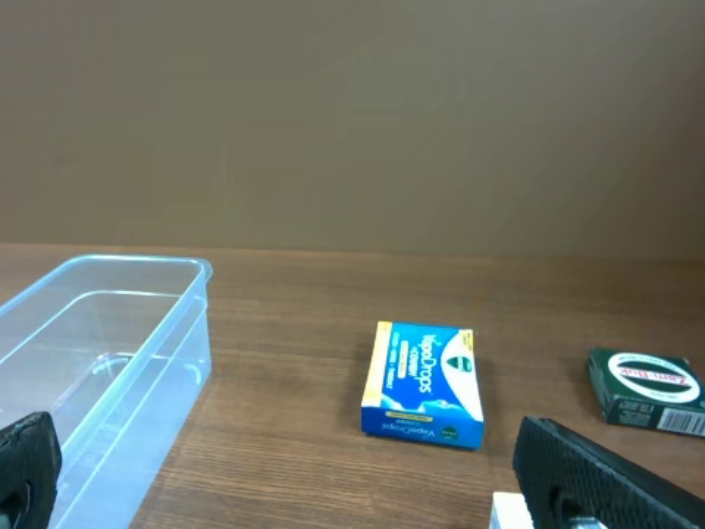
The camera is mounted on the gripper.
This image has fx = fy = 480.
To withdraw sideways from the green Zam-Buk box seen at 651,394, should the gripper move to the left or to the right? Left.
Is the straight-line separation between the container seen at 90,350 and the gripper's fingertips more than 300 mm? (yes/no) Yes.
